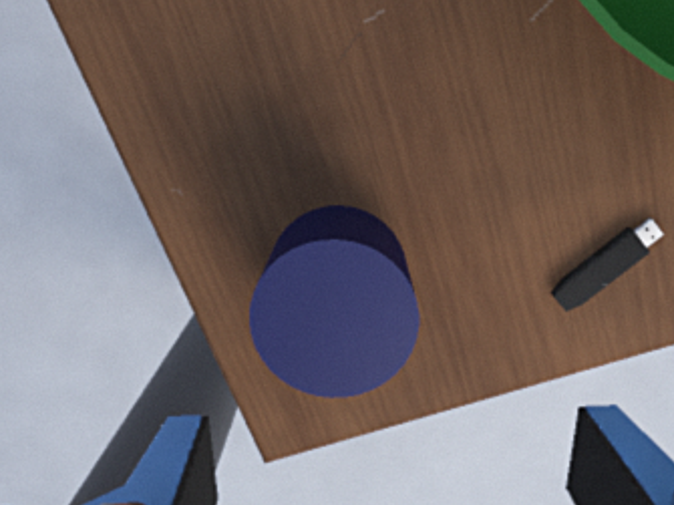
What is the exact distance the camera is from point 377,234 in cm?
20.1

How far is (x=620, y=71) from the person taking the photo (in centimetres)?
21.2

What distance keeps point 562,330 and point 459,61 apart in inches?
4.07

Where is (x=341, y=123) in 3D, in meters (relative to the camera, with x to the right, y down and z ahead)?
(0.002, -0.041, 0.219)

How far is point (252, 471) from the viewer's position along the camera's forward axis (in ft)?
3.82

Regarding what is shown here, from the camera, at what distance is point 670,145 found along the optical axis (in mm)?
217

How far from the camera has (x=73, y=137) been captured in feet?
3.32

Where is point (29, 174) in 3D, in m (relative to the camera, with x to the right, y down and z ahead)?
(-0.477, -0.116, 1.029)

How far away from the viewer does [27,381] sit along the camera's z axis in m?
1.13

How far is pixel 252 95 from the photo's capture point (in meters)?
0.22

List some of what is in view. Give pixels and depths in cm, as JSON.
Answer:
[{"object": "cylinder", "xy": [334, 304], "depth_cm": 18.5}, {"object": "plug", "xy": [606, 264], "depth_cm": 22.3}]

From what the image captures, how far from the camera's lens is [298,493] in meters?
1.18
